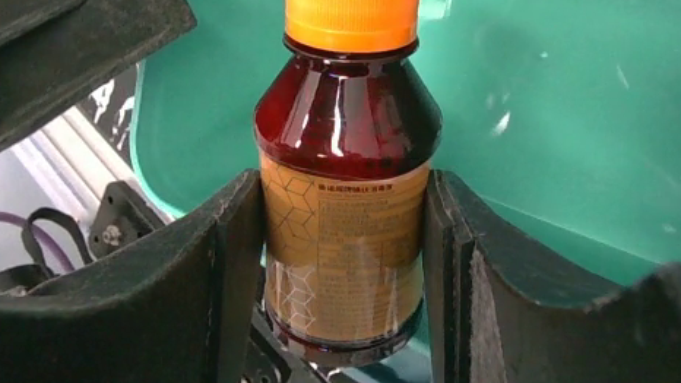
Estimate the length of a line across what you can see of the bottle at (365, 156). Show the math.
True size: about 3.7 cm
Edges: (260, 156), (430, 156)
Size in pixels = 430 - 260 = 170 px
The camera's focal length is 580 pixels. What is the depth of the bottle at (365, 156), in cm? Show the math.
Distance from the camera = focal length * true size / size in pixels = 580 * 3.7 / 170 = 12.6 cm
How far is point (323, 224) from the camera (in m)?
0.124
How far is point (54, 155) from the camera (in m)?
0.474
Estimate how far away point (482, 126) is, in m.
0.272
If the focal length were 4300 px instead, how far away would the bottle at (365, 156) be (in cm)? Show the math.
Distance from the camera = focal length * true size / size in pixels = 4300 * 3.7 / 170 = 93.6 cm
